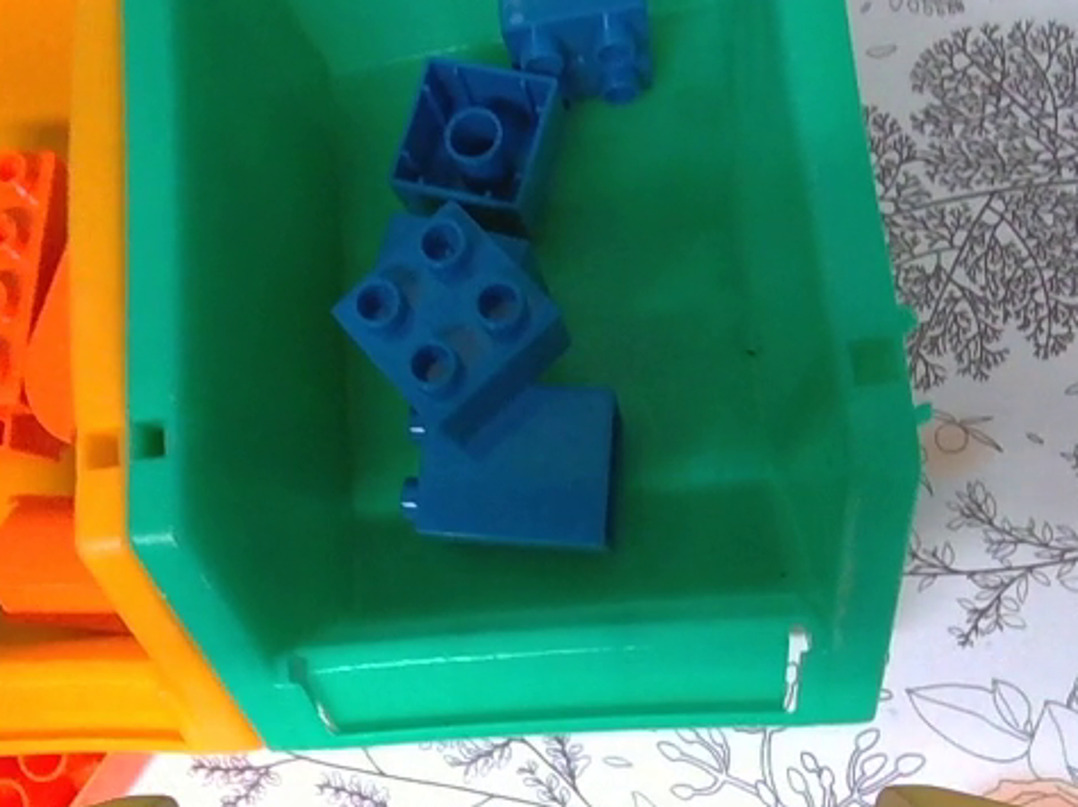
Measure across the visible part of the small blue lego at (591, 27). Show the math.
Actual size ≈ 3.1 cm
Opposite edges: (503, 27), (649, 27)
Size in the image = 649 - 503 = 146 px
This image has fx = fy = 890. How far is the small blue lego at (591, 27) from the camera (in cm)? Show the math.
Distance from the camera = focal length × actual size / size in the image = 890 × 3.1 / 146 = 18.9 cm
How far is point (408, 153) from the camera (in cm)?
19.6
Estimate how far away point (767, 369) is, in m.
0.20
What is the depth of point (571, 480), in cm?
17.4
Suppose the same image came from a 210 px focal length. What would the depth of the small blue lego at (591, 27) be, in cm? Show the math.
Distance from the camera = focal length × actual size / size in the image = 210 × 3.1 / 146 = 4.5 cm
